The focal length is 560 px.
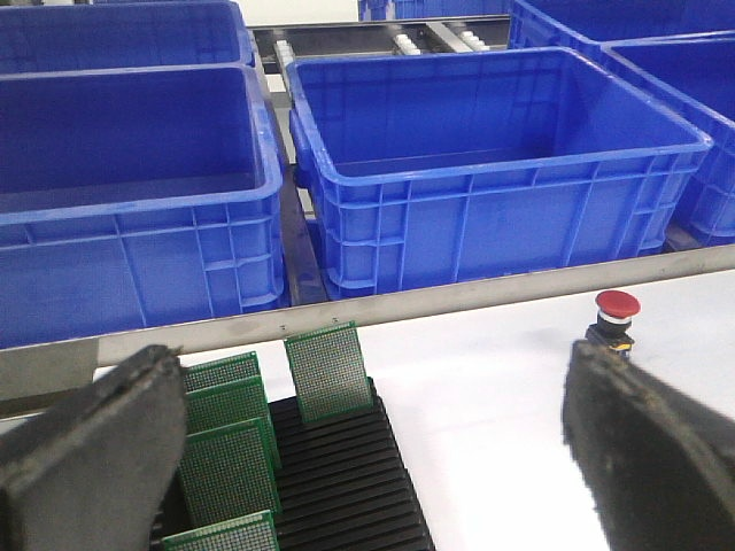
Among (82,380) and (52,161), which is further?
(52,161)

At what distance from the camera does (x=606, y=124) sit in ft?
2.502

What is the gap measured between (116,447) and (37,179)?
2.646ft

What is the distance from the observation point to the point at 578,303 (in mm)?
649

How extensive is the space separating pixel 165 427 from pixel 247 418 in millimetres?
347

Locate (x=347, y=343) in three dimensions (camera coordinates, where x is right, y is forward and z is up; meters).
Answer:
(-0.017, 0.461, -0.077)

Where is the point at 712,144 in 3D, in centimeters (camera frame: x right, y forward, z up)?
(36.1, 59.6, 11.1)

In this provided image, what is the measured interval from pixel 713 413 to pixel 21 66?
1.128m

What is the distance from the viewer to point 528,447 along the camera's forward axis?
0.475m

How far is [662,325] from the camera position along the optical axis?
24.07 inches

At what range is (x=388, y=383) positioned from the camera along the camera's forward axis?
0.543 m

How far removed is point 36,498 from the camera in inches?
2.40

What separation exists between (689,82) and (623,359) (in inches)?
38.91

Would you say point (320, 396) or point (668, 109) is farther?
point (668, 109)

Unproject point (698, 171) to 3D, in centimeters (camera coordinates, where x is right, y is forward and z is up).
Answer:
(40.5, 69.6, 9.6)

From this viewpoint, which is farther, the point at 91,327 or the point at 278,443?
the point at 91,327

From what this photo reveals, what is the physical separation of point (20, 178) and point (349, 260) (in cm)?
48.6

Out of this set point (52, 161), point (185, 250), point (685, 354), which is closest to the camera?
point (185, 250)

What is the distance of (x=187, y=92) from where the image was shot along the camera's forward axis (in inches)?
29.06

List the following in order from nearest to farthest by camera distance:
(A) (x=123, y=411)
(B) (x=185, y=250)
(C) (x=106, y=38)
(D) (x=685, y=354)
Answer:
(A) (x=123, y=411) → (B) (x=185, y=250) → (D) (x=685, y=354) → (C) (x=106, y=38)

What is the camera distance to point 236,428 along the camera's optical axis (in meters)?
0.377

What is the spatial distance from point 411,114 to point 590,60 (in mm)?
259

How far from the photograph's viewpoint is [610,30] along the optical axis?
1148 millimetres
